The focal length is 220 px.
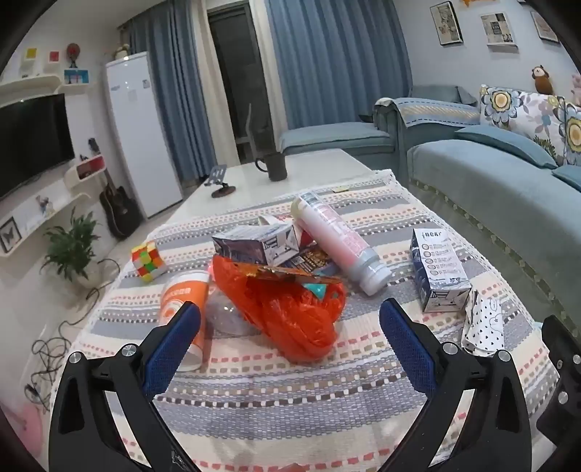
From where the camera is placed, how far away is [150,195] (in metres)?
1.846

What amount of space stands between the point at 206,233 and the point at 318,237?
313 mm

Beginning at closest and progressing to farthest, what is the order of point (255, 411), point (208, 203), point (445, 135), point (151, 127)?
point (255, 411)
point (208, 203)
point (445, 135)
point (151, 127)

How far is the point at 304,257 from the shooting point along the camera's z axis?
33.1cm

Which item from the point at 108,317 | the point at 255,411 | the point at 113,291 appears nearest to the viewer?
the point at 255,411

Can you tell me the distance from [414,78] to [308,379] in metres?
2.879

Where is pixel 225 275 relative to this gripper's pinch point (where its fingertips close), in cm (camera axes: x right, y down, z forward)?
(-5.3, -0.7, 4.4)

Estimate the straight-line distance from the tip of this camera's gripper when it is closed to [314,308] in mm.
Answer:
48

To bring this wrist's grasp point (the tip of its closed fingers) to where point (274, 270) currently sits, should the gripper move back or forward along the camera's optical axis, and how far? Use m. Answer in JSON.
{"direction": "forward", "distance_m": 0.036}

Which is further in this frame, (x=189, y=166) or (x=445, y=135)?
(x=189, y=166)

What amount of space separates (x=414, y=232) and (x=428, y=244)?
35mm

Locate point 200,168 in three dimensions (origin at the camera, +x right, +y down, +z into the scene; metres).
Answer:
(-1.000, -0.794, 2.240)

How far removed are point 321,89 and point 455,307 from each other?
2.372 m

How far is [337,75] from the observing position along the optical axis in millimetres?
1825

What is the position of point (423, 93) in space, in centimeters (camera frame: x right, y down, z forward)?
(130.2, -144.0, 155.2)

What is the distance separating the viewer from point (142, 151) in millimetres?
1652

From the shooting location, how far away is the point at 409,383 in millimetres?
156

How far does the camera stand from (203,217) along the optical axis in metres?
0.587

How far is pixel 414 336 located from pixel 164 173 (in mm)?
2333

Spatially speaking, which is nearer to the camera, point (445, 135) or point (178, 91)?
point (445, 135)

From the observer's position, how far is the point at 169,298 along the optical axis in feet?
0.798

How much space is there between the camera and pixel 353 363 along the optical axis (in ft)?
0.636

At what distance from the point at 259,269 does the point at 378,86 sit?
2584mm

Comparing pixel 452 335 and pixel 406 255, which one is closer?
pixel 452 335

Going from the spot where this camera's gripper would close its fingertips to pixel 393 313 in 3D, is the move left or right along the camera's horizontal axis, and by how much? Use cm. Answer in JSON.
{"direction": "right", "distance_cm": 4.8}

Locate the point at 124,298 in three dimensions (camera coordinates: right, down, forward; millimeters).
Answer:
(-321, 112, 333)

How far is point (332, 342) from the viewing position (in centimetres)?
16.8
